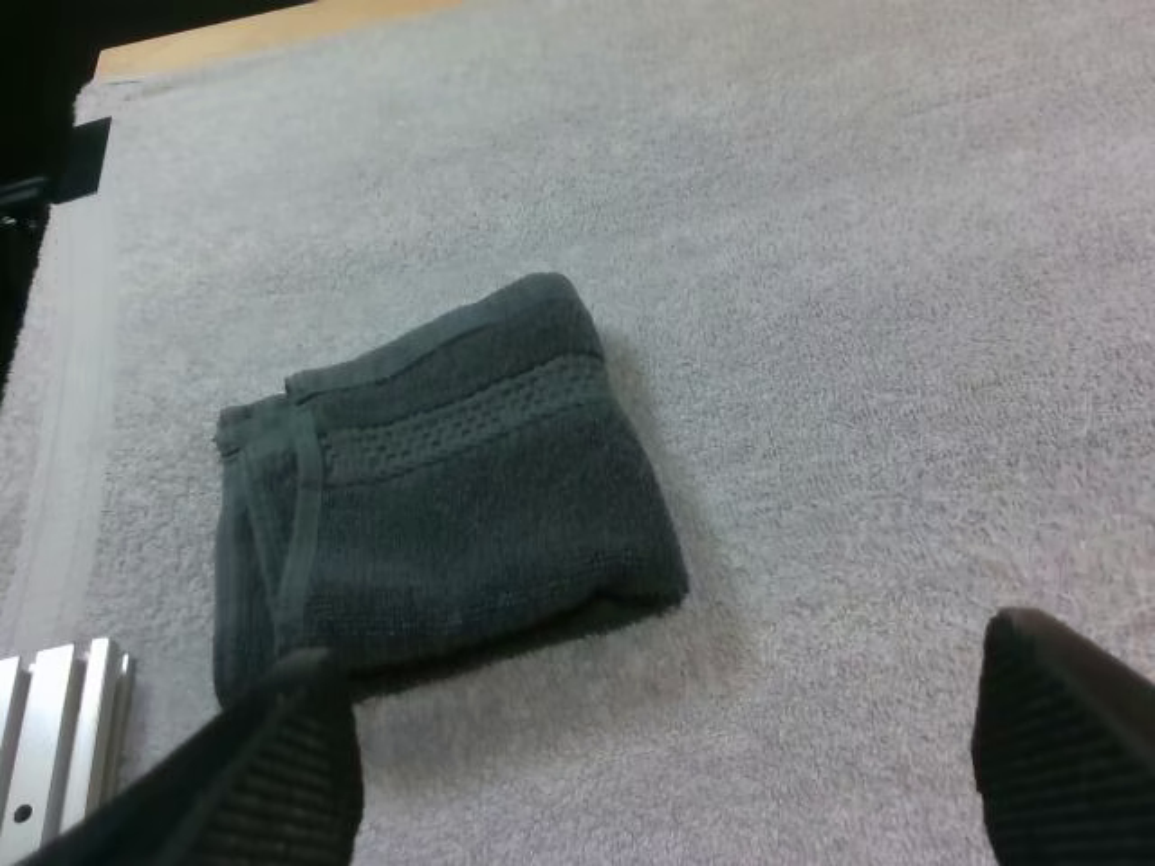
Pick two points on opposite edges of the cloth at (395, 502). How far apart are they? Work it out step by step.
True size ≈ 14.3 cm
Endpoints: (217, 554), (634, 433)
Size in the image = √((634 - 217)² + (554 - 433)²) = 434 px
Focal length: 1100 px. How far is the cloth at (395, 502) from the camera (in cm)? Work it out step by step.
Distance = focal length · true size / size in the image = 1100 · 14.3 / 434 = 36.2 cm
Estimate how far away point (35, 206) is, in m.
0.571
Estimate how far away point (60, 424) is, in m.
0.460
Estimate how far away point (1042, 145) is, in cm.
45.8
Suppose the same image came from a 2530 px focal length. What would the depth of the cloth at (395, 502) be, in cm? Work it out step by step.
Distance = focal length · true size / size in the image = 2530 · 14.3 / 434 = 83.4 cm
